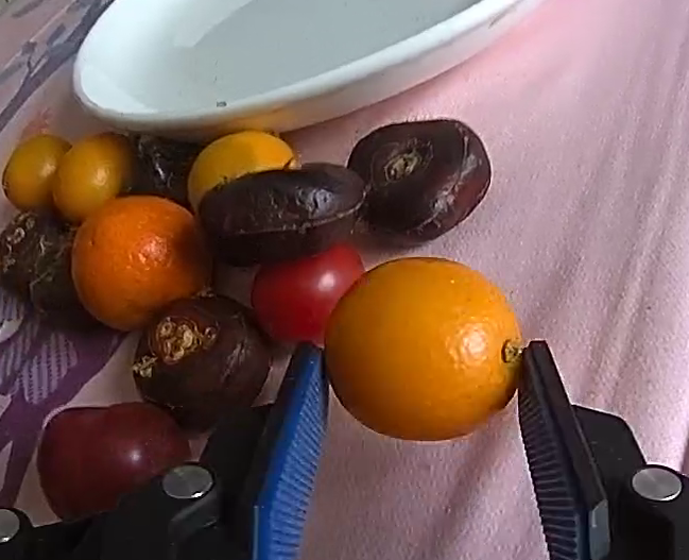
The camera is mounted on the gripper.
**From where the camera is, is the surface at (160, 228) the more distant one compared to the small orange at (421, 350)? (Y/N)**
Y

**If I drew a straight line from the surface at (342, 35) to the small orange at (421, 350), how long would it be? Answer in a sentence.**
They're about 0.190 metres apart.

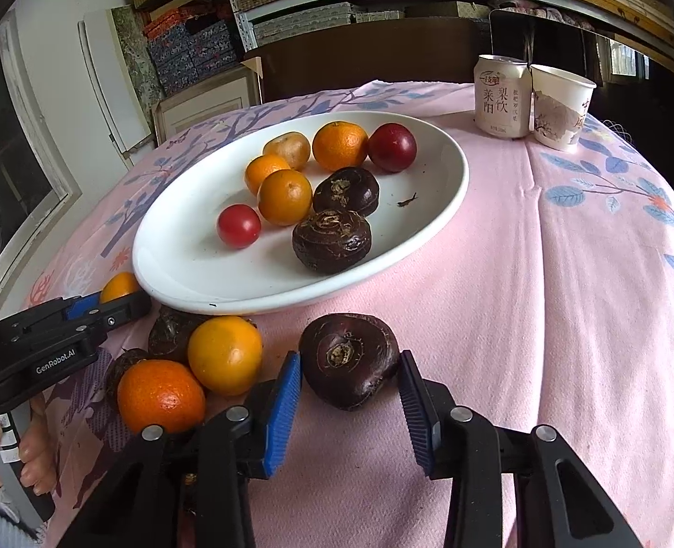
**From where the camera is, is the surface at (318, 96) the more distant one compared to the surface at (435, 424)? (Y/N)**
Y

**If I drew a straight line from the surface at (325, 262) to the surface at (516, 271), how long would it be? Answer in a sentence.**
They're about 0.106 metres apart.

